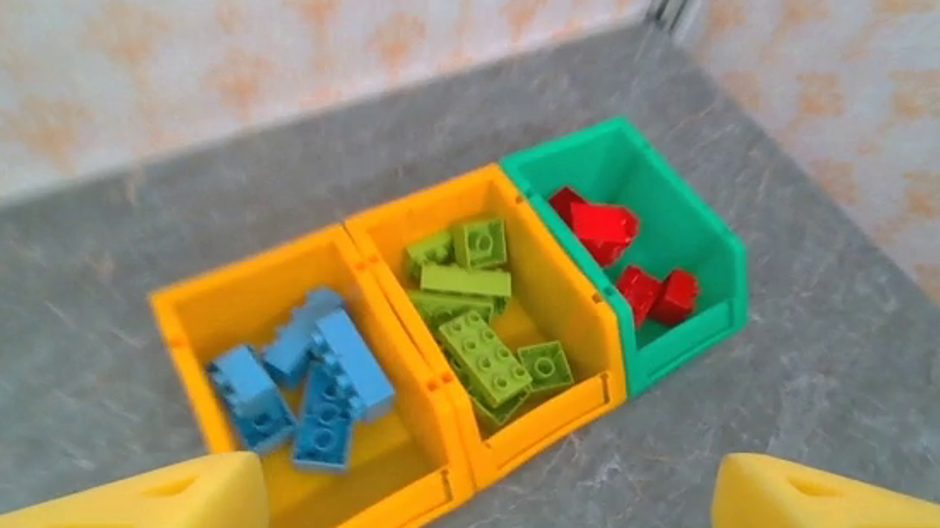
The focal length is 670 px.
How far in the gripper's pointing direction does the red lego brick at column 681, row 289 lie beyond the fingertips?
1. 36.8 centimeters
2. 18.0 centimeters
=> 1
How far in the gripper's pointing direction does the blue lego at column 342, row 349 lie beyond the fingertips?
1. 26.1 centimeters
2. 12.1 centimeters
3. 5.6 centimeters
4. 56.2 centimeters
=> 1
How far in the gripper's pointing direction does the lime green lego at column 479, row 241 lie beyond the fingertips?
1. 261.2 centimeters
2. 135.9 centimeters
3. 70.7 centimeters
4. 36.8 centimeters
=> 4
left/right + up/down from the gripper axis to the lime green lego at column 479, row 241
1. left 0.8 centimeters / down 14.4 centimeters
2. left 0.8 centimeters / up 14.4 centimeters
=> 1
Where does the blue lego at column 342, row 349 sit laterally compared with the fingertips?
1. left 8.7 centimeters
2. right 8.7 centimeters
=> 1
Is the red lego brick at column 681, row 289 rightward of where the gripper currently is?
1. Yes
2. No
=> 1
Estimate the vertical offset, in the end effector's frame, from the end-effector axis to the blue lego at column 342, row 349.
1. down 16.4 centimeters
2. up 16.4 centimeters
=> 1
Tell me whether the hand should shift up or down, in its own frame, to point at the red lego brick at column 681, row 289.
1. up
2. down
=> 2
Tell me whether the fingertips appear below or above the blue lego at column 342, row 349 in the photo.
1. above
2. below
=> 2
